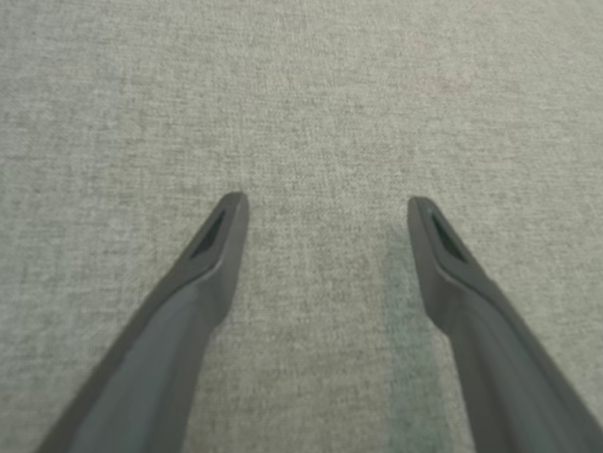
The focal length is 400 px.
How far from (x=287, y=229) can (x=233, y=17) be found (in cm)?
8.2

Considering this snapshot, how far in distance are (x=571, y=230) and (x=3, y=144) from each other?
159 millimetres

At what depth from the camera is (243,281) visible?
9.3 cm

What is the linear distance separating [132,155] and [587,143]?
0.154 metres

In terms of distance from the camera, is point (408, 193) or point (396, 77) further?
point (396, 77)

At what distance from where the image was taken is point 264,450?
8.1cm

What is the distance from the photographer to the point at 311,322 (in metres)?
0.092

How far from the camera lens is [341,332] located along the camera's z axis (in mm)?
93

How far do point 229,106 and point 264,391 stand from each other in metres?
0.075

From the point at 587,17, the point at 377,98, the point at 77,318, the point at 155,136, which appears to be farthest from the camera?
the point at 587,17

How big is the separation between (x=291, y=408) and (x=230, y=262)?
0.032m

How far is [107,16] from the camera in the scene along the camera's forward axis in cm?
11.9

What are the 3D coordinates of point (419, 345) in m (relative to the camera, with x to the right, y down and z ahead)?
(0.028, 0.028, 0.095)

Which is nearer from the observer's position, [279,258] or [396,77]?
[279,258]

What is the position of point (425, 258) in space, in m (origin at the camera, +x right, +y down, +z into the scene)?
(0.027, 0.007, 0.087)

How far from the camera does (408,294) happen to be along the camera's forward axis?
10.0 cm

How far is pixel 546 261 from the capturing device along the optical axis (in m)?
0.112

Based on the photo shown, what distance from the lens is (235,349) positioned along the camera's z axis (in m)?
0.087

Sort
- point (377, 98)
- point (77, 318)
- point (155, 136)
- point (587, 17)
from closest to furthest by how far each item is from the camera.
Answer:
point (77, 318) → point (155, 136) → point (377, 98) → point (587, 17)

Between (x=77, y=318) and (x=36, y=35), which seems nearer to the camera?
(x=77, y=318)

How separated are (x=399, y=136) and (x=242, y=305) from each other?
0.070 m

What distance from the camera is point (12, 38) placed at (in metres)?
0.108

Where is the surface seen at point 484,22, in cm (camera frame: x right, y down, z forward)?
(8.1, -9.0, 16.4)
